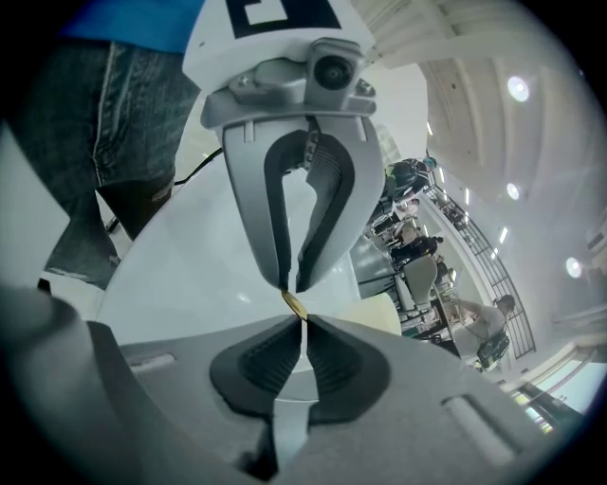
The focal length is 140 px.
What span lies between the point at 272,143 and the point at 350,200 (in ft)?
0.23

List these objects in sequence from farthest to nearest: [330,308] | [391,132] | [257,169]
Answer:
[391,132] > [330,308] > [257,169]

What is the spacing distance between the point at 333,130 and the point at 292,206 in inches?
13.50

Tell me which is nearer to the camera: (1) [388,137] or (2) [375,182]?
(2) [375,182]

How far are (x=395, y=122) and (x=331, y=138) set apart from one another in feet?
14.29

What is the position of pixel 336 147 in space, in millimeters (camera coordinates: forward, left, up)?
(92, -22, 71)

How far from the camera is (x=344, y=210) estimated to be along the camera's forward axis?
0.09 meters

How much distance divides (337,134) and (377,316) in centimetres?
23.4

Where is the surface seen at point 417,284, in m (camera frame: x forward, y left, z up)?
(0.966, -0.910, -0.333)

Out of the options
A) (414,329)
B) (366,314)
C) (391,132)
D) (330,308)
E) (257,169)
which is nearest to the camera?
(257,169)

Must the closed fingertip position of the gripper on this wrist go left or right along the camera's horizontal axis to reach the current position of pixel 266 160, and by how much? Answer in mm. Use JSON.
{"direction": "left", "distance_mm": 20}

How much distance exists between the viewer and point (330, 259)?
0.10m

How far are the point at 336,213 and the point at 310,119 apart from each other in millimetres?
77

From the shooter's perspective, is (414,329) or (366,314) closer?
(366,314)

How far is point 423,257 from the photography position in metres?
1.06

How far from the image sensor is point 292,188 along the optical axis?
46.4 cm

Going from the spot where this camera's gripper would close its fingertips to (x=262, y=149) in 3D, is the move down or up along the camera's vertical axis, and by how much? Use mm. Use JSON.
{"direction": "up", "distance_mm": 121}

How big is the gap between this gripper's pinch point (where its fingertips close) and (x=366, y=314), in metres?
0.15

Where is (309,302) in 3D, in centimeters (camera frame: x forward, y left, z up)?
(24.1, -0.6, -10.4)

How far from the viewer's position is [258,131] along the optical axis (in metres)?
0.09

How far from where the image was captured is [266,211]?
0.298 ft

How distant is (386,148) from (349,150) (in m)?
4.37

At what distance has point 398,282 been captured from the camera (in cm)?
124.0

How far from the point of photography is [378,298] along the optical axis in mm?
203

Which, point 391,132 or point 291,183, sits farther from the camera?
point 391,132

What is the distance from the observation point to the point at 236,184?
0.09m

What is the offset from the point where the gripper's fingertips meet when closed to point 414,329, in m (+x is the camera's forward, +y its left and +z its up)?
(1.653, -1.758, -1.324)
